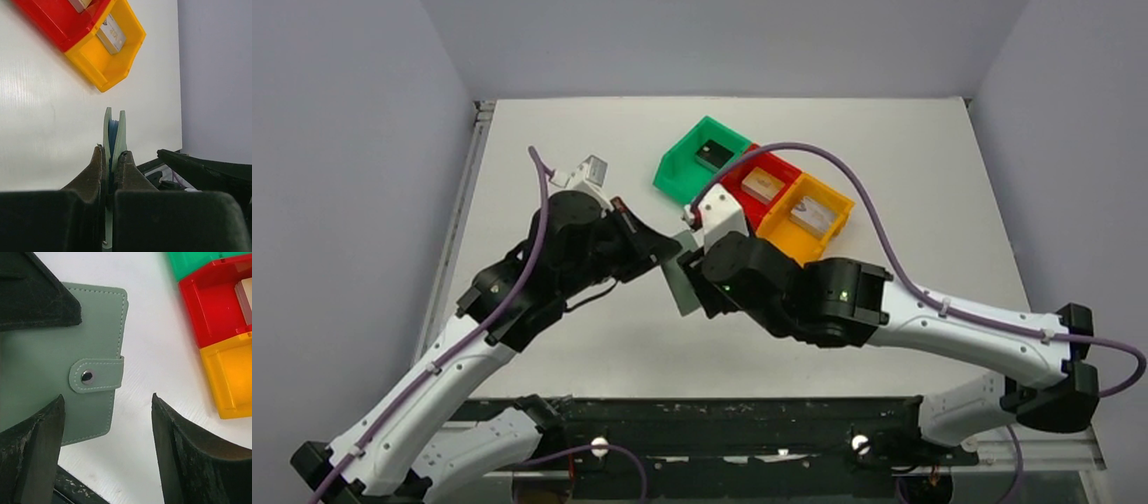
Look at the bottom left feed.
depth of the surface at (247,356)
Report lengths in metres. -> About 0.447 m.
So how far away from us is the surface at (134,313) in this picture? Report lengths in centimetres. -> About 43.5 cm.
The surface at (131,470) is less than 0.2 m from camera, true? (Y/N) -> N.
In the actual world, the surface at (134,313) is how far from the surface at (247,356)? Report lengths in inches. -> About 8.5 in.
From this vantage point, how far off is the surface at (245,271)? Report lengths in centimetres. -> About 42.6 cm.
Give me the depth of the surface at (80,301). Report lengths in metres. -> About 0.136 m.
